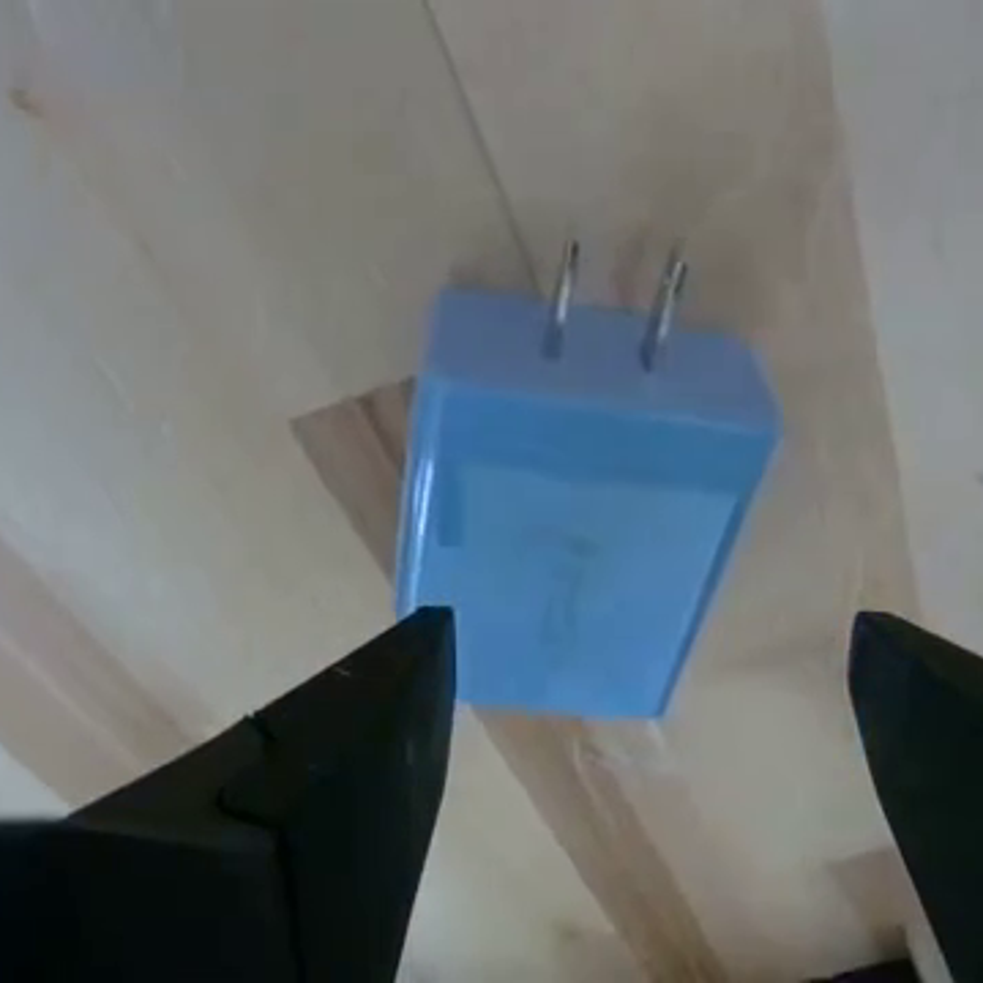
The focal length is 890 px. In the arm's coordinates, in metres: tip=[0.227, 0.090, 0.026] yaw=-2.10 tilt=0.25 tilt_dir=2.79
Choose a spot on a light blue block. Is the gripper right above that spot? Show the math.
Light blue block: at (585, 460)
Spot straight below the gripper: (645, 582)
Error right in the image ≈ -0.008 m
Error up in the image ≈ 0.020 m
Image right, in the arm's axes = (cos(yaw), sin(yaw)) = (cos(-2.10), sin(-2.10)) = (-0.505, -0.863)
Image up, in the arm's axes = (-sin(yaw), cos(yaw)) = (0.863, -0.505)
Move = error right * image right + error up * image up = -0.008 * (-0.505, -0.863) + 0.020 * (0.863, -0.505) = (0.021, -0.003) m
Goal = tip + move = (0.227, 0.090) + (0.021, -0.003) = (0.248, 0.087) m
Length of the move = sqrt(0.021^2 + (-0.003)^2) = 0.021 m
Lined up (within 0.02 m)? 0.021 >= 0.02, so no
